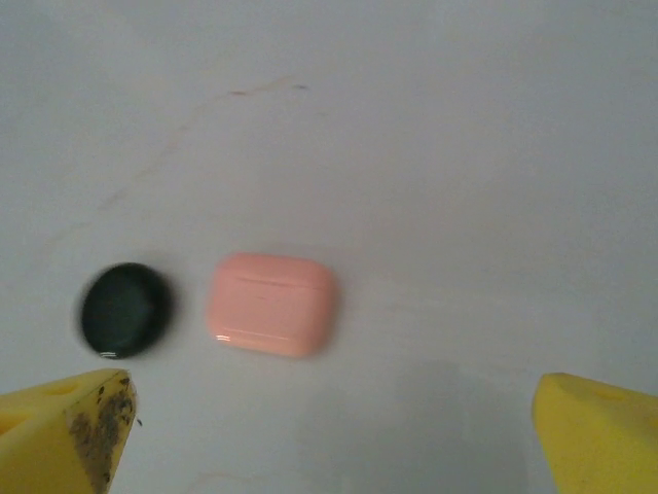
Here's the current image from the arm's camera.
[request] Taking 0.08m as the threshold, is point <469, 426> beyond it from the camera?
[reply] Yep.
[request] Tell me how far into the scene point <621, 45> sits, measured from the camera. (Unit: m) Number only.
[reply] 0.204
[request] How far from the camera would you say point <163, 56> is? (Unit: m) Number only.
[reply] 0.275
[request] Depth check: which is nearer the camera, point <388, 334> or point <268, 222>?
[reply] point <388, 334>
[request] Let me know the depth of point <241, 360>. (Unit: m) Number only.
[reply] 0.194
[request] Please tell me the depth of point <115, 345> as seen from the camera. (Unit: m) Number only.
[reply] 0.196
[request] Checking: how far is point <268, 222> from point <241, 360>? (Unit: m) Number only.
[reply] 0.072
